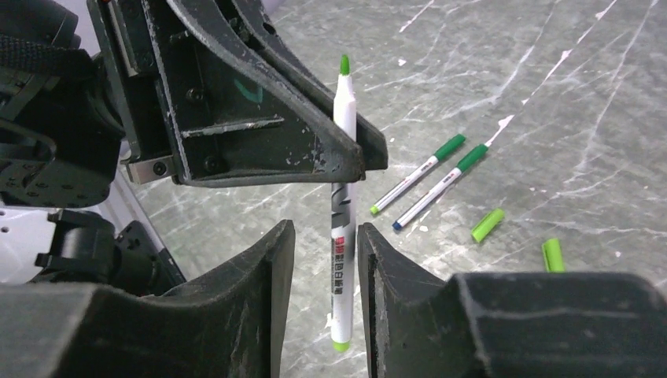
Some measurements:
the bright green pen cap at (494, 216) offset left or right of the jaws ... Right: 16.6 centimeters.
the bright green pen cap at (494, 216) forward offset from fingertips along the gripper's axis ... 12.4 centimeters.
